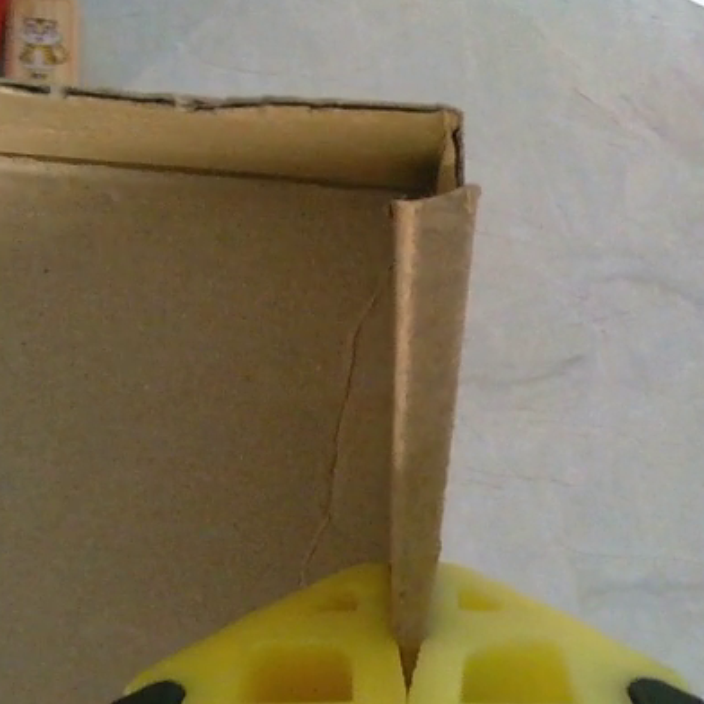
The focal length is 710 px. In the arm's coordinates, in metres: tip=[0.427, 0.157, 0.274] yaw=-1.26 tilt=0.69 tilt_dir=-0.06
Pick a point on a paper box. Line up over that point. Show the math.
Paper box: at (142, 333)
Going straight down, the gripper lands at: (247, 507)
Offset right in the picture ≈ -0.037 m
Offset up in the picture ≈ 0.042 m
Picture right, in the arm's axes = (cos(yaw), sin(yaw)) = (cos(-1.26), sin(-1.26)) = (0.306, -0.952)
Picture up, in the arm's axes = (-sin(yaw), cos(yaw)) = (0.952, 0.306)
Move = offset right · picture right + offset up · picture up = -0.037 · (0.306, -0.952) + 0.042 · (0.952, 0.306) = (0.029, 0.048) m
Target = tip + move = (0.427, 0.157) + (0.029, 0.048) = (0.456, 0.205) m
Distance to move = √(0.029² + 0.048²) = 0.056 m
Lined up to begin with (within 0.02 m)? 0.056 ≥ 0.02, so no
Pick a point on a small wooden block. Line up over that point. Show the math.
Small wooden block: at (44, 36)
Going straight down, the gripper lands at: (247, 507)
Offset right in the picture ≈ -0.102 m
Offset up in the picture ≈ 0.216 m
Picture right, in the arm's axes = (cos(yaw), sin(yaw)) = (cos(-1.26), sin(-1.26)) = (0.306, -0.952)
Picture up, in the arm's axes = (-sin(yaw), cos(yaw)) = (0.952, 0.306)
Move = offset right · picture right + offset up · picture up = -0.102 · (0.306, -0.952) + 0.216 · (0.952, 0.306) = (0.174, 0.163) m
Target = tip + move = (0.427, 0.157) + (0.174, 0.163) = (0.601, 0.320) m
Distance to move = √(0.174² + 0.163²) = 0.238 m
Lined up to begin with (within 0.02 m)? 0.238 ≥ 0.02, so no
